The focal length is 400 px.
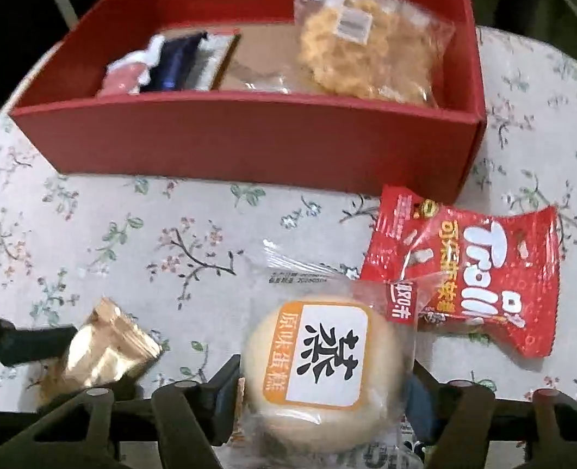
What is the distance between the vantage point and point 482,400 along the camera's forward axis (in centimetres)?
7.7

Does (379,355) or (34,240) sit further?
(34,240)

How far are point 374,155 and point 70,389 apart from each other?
0.19 m

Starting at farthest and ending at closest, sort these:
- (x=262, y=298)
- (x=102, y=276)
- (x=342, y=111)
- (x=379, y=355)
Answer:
(x=102, y=276) → (x=342, y=111) → (x=262, y=298) → (x=379, y=355)

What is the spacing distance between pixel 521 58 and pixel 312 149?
0.717ft

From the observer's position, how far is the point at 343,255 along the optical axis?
20.6 centimetres

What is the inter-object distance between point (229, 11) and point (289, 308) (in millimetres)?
301

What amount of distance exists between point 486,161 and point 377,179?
0.252 ft

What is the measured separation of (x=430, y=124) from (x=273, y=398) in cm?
12.6

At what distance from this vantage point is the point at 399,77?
0.593 ft

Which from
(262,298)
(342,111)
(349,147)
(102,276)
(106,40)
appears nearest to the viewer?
(262,298)

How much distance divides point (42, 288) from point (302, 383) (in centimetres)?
20.3

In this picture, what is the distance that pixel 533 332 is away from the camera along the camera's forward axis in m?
0.15

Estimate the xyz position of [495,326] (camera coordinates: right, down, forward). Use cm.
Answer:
(9.3, 4.1, 16.4)

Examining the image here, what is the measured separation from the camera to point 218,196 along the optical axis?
0.24m

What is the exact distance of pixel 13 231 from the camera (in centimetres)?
25.6

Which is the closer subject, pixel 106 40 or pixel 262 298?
pixel 262 298

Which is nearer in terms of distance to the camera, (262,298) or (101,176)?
(262,298)

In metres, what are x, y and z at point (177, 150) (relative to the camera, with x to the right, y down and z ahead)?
(-0.063, -0.048, 0.222)

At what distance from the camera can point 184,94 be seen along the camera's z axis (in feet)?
0.60

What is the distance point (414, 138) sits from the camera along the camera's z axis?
0.567 ft

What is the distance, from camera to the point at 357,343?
11.1cm

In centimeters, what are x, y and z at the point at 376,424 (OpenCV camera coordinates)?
(2.4, 5.2, 10.1)
